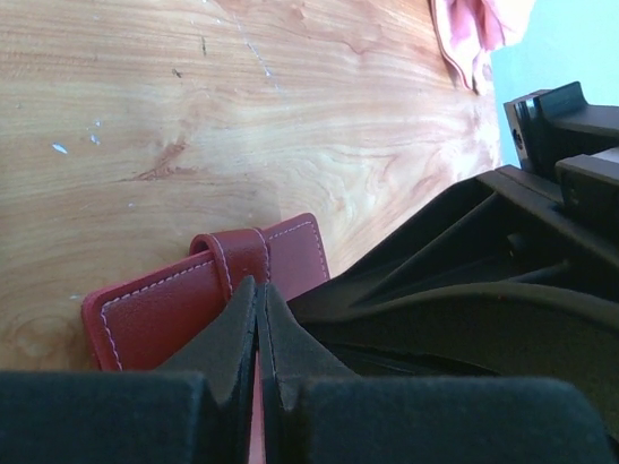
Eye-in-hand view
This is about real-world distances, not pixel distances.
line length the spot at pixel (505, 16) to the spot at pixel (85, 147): 38.9 centimeters
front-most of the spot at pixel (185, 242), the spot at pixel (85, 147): the spot at pixel (85, 147)
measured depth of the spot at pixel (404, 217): 31.3 centimeters
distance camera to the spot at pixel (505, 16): 41.0 centimeters
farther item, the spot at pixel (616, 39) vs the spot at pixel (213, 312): the spot at pixel (616, 39)
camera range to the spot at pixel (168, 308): 12.7 centimeters
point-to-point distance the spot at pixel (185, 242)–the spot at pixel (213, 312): 2.8 centimeters
